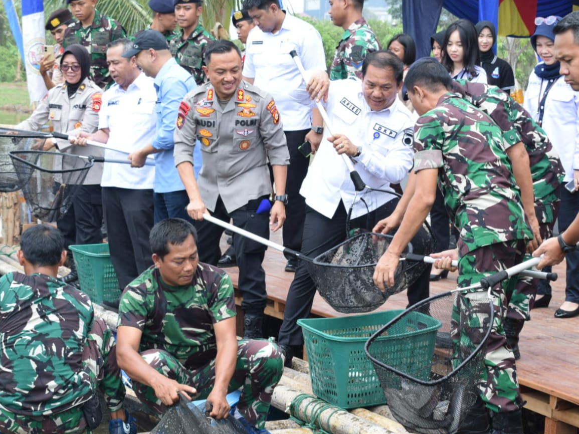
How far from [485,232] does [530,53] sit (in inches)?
1242

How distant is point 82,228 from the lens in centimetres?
705

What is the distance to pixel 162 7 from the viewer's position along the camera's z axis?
6788 millimetres

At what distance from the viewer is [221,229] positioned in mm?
5635

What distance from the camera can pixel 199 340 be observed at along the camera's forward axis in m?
4.08

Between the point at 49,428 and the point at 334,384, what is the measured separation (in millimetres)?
1373

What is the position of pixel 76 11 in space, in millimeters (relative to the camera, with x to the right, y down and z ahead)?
(-1748, -1693, 7259)

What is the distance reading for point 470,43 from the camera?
5667 millimetres

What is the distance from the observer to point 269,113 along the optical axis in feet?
17.3

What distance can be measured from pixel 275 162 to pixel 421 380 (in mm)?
2200

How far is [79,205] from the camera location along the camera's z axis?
6.98 meters

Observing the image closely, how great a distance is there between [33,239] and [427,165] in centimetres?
175

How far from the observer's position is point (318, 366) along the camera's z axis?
4.42 m

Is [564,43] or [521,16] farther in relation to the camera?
[521,16]

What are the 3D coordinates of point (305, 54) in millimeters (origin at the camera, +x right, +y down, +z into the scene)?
(109, -1099, 5961)

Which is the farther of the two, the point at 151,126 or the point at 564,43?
the point at 151,126

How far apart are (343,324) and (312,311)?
37.9 inches

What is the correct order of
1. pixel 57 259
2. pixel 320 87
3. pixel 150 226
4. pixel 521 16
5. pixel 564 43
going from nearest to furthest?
1. pixel 564 43
2. pixel 57 259
3. pixel 320 87
4. pixel 150 226
5. pixel 521 16

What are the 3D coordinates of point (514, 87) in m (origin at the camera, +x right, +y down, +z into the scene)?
(1.68, -0.97, 6.55)

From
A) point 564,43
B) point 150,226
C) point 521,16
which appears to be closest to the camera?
point 564,43

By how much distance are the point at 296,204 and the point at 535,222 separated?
85.2 inches

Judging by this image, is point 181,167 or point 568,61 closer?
point 568,61

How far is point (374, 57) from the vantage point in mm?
4558
